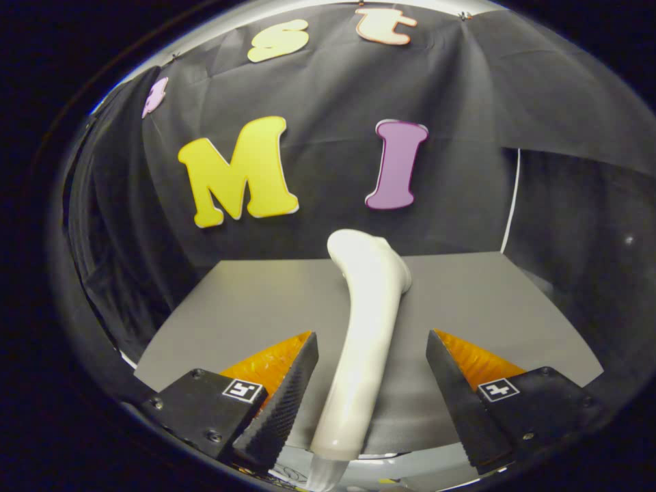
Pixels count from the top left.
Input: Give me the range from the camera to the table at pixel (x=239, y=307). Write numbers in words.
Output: Twenty-eight centimetres
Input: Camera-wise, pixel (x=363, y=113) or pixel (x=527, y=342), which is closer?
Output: Pixel (x=527, y=342)
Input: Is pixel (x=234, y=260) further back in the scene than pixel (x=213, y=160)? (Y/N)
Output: Y
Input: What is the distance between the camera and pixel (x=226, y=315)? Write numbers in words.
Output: Twenty-six centimetres
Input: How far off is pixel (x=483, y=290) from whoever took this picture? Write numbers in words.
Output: Twenty-one centimetres
